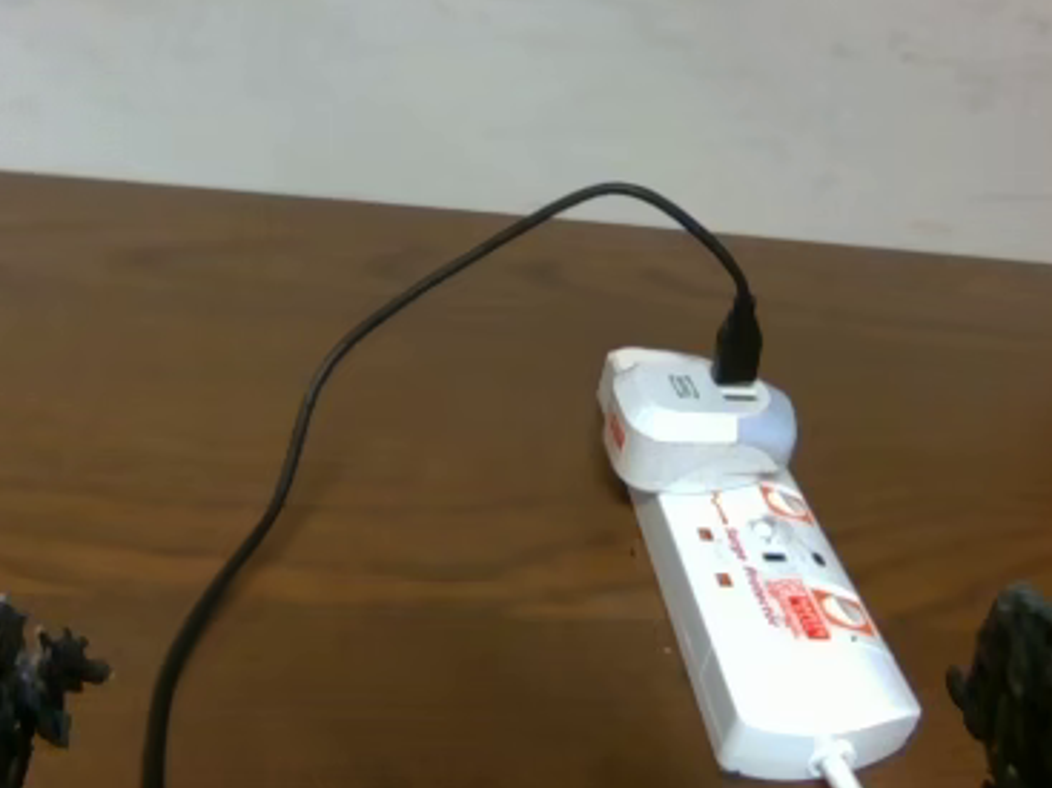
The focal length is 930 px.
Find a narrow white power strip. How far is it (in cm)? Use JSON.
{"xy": [809, 703], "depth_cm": 27.4}
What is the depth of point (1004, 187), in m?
0.644
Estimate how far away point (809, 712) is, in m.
0.272
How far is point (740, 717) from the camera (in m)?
0.271
